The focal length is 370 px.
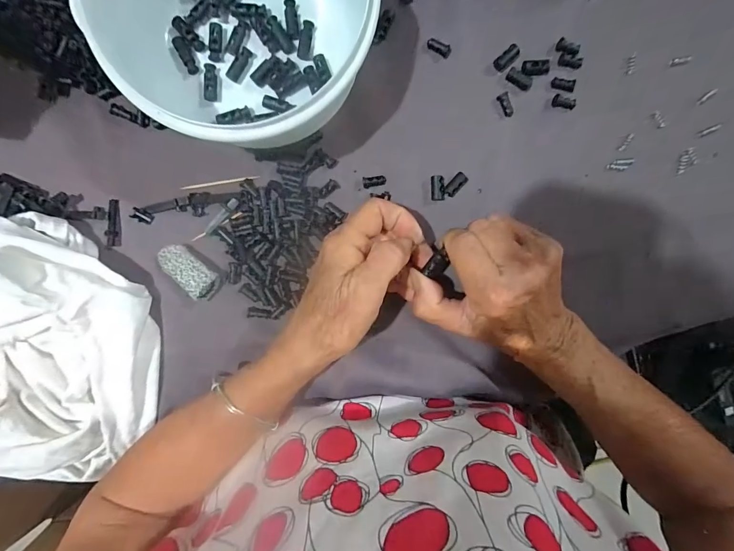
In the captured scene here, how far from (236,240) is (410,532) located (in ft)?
0.717

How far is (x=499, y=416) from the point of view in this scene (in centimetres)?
25.2

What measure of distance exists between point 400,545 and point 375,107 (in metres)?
0.274

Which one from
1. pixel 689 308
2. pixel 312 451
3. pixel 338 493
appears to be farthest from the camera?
pixel 689 308

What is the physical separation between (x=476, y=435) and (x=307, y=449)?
0.352 feet

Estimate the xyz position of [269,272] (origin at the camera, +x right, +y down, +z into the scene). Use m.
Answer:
(-0.076, -0.002, 0.284)

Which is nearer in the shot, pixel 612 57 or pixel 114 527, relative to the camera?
pixel 114 527

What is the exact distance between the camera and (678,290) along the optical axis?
285 millimetres

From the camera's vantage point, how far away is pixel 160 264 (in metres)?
0.276

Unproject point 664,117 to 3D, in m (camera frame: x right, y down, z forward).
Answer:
(0.225, -0.120, 0.278)

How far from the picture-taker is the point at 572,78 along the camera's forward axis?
274 millimetres

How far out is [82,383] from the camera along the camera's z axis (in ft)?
0.885

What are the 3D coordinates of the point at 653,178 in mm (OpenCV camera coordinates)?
(220, -74, 282)

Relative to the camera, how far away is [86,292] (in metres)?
0.249

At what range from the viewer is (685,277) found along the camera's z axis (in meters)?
0.282

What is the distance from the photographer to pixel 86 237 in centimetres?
27.7

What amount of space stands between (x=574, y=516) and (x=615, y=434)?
0.086m

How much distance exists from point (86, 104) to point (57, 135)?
33 mm

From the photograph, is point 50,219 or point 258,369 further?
point 50,219

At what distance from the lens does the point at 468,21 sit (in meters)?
0.270

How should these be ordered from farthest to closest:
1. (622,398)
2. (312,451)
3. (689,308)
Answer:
(689,308) > (622,398) > (312,451)

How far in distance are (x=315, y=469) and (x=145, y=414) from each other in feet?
0.525

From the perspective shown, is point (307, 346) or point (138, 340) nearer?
point (307, 346)
